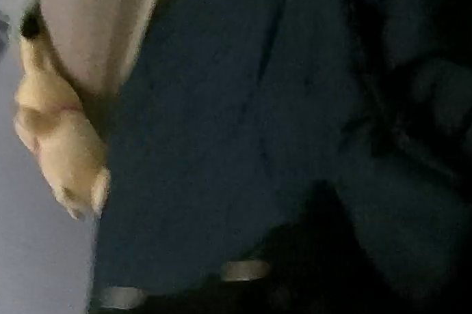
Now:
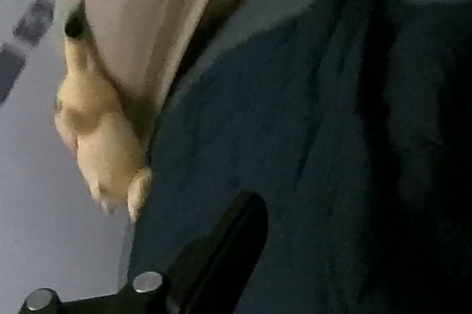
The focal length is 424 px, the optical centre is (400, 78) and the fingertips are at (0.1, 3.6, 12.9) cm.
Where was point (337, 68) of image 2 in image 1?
out of view
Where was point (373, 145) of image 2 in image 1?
[351, 5]
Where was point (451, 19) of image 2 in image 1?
out of view
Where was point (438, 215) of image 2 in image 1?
[440, 56]
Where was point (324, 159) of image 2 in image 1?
[293, 39]
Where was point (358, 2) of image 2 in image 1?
out of view
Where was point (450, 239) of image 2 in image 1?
[460, 83]
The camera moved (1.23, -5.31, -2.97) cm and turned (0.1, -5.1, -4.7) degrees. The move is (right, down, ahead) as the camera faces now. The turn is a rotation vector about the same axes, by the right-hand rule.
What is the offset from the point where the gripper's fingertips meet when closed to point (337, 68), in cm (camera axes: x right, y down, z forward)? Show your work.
Match in image 1: out of view, so can't triangulate
Depth ≈ 23.3 cm
Right of the camera = (x - centre x) · depth / focal length = (337 - 400) · 23.3 / 424 = -3.5 cm
Down from the camera = (y - centre y) · depth / focal length = (68 - 78) · 23.3 / 424 = -0.5 cm
From the fingertips = (right, down, depth) - fingertips = (-3.5, -0.5, 23.3) - (0.1, 3.6, 12.9) = (-3.6, -4.1, 10.4) cm
Between the fingers? no
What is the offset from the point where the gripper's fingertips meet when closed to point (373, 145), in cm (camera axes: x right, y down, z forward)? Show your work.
Match in image 1: (351, 5)
Lens distortion: small
Corrected for the turn = (351, 5) rotated by (-0.1, 5.1, 4.7) degrees = (395, 4)
Parallax in y = 4 - 145 = -141 px
Pixels from centre = 4 - 78 = -74 px
Depth = (focal length · move down - pixels from centre · move ahead) / parallax = (424 · (-5.31) - (-74) · (-2.97)) / (-141) = (-2251.44 - 219.78) / (-141) = -2471.22 / (-141) = 17.5 cm
Right of the camera = (x - centre x) · depth / focal length = (373 - 400) · 17.5 / 424 = -1.1 cm
Down from the camera = (y - centre y) · depth / focal length = (145 - 78) · 17.5 / 424 = 2.8 cm
From the fingertips = (right, down, depth) - fingertips = (-1.1, 2.8, 17.5) - (0.1, 3.6, 12.9) = (-1.2, -0.8, 4.6) cm
Between the fingers? no
